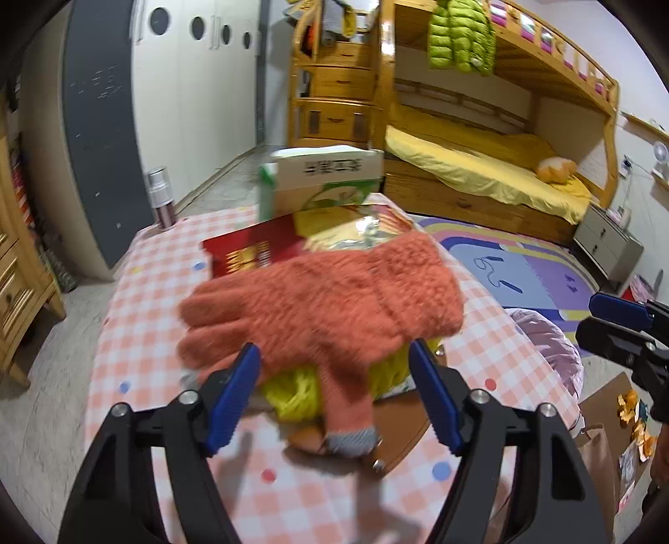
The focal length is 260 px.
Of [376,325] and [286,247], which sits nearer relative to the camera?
[376,325]

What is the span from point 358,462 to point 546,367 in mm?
217

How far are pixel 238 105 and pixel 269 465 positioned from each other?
2.21 meters

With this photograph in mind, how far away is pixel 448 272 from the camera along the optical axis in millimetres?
151

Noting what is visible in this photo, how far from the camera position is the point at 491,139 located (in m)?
1.80

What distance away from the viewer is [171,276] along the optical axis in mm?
254

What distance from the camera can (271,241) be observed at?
0.585 feet

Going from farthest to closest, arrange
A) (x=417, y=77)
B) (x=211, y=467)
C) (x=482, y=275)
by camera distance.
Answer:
(x=417, y=77) → (x=482, y=275) → (x=211, y=467)

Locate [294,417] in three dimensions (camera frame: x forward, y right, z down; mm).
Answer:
(136, -23, 79)

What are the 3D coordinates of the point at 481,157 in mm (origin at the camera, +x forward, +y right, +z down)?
(1435, 1040, -882)

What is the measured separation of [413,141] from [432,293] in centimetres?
133.1

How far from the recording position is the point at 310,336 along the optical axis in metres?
0.14

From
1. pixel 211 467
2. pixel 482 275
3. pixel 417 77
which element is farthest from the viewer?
pixel 417 77

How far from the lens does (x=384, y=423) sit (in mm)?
145

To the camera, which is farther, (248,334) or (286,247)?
(286,247)

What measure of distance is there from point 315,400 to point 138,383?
155 millimetres

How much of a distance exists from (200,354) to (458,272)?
29.0 centimetres

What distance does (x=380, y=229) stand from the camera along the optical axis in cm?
18.5

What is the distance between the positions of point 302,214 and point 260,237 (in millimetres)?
35

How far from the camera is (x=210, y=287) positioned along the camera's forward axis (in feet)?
0.53

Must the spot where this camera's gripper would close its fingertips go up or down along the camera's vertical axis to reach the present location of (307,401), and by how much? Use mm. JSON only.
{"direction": "down", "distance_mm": 32}

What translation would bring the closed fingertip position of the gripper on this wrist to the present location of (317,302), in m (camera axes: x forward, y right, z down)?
(0.014, -0.009, -0.024)

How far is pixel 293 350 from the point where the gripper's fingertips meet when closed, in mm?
24

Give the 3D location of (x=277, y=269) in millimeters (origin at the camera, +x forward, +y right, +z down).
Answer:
(159, -35, -9)

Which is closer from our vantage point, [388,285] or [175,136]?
[388,285]

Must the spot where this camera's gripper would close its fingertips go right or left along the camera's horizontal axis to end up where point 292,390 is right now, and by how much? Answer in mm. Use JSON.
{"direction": "left", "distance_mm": 24}

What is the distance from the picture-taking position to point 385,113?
1008mm
